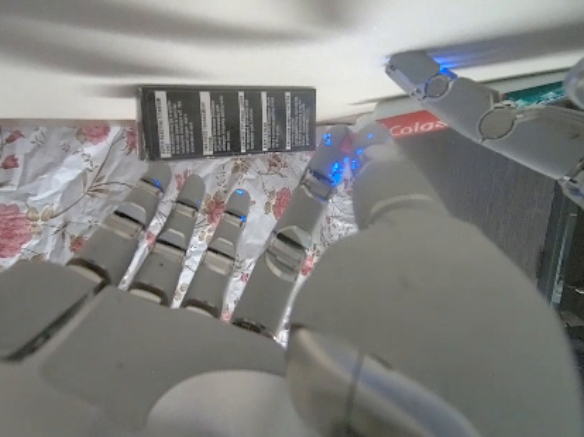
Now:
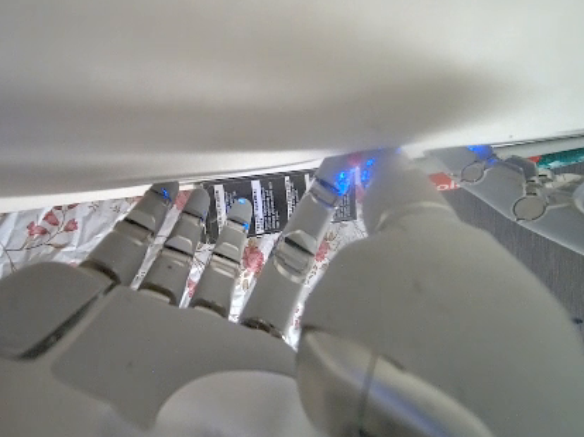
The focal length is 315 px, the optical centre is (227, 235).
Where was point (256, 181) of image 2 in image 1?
[206, 92]
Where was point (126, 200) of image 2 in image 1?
[77, 135]
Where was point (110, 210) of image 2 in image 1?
[58, 148]
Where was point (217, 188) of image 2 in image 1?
[159, 95]
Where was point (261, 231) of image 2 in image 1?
[209, 152]
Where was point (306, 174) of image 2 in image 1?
[267, 91]
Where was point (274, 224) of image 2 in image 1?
[224, 146]
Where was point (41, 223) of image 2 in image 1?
out of view
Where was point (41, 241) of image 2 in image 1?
out of view
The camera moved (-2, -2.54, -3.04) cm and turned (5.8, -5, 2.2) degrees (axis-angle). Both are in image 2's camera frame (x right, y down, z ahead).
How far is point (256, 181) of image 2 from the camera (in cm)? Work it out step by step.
In image 1: (206, 92)
Lens distortion: small, but non-square pixels can throw off triangulation
Depth by eye ≈ 24.0 cm
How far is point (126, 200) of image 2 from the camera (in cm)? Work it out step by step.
In image 1: (77, 135)
Lens distortion: small, but non-square pixels can throw off triangulation
Depth by eye ≈ 58.8 cm
